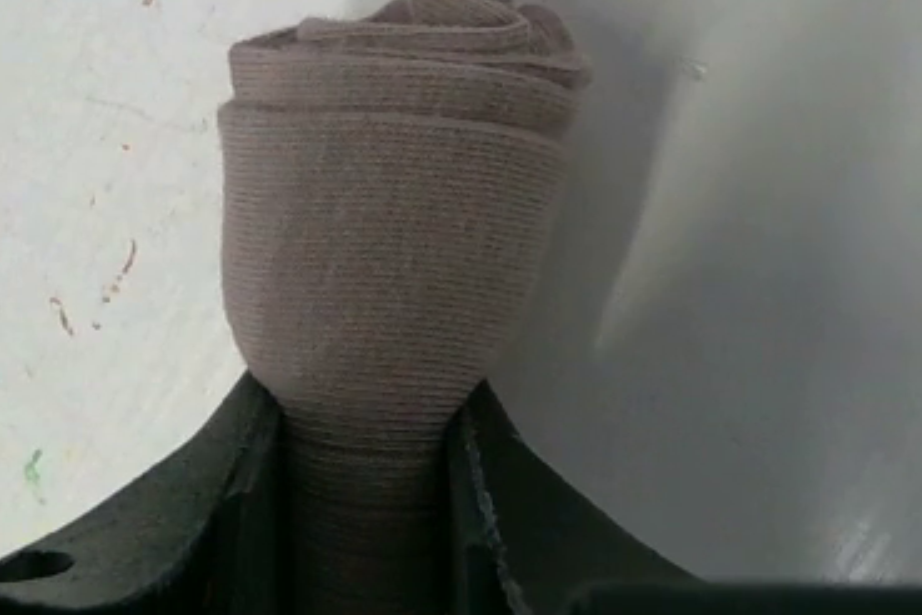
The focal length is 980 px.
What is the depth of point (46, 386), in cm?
19.0
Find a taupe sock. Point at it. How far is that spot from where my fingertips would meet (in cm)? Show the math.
Where the fingertips would meet: pixel (379, 385), depth ≈ 14.9 cm
Taupe sock: pixel (391, 138), depth ≈ 11.4 cm
Forward = object depth - fingertip depth = 11.4 - 14.9 = -3.5 cm
Right of the fingertips ≈ 0.3 cm
Down from the fingertips ≈ -3.3 cm
Distance = √(forward² + right² + down²) = √((-3.5)² + 0.3² + (-3.3)²) = 4.8 cm
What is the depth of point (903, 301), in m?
0.138
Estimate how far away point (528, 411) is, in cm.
15.6
